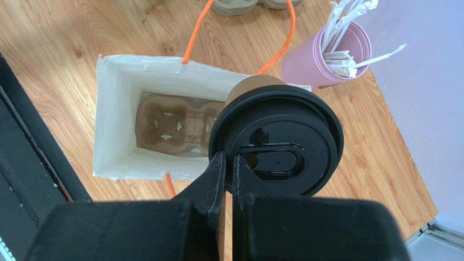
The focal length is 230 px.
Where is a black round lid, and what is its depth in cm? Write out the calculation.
Location: (277, 126)
Opposite edges: (211, 132), (342, 144)
Apparent size = √((342 − 211)² + (144 − 132)²) = 132 px
Physical size ≈ 8.2 cm
Depth = focal length × physical size ÷ apparent size = 230 × 8.2 ÷ 132 = 14.3 cm
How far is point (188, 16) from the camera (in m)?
0.499
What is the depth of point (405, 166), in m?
0.608
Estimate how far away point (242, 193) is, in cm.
8.1
